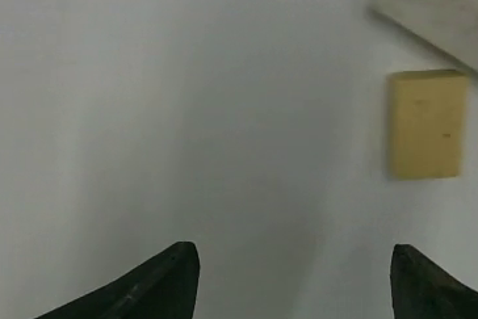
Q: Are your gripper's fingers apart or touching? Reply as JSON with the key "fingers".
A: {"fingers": "apart"}
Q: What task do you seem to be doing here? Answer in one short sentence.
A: I seem to be moving over the surface, perhaps to pick up the yellow block.
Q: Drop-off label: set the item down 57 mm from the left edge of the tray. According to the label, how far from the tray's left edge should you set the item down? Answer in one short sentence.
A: I should set it down 57 mm from the left edge of the tray.
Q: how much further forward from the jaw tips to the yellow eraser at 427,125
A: 3.5 cm
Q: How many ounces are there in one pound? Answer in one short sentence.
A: There are 16 ounces in one pound.
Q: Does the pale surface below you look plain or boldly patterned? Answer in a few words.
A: Plain, no bold pattern
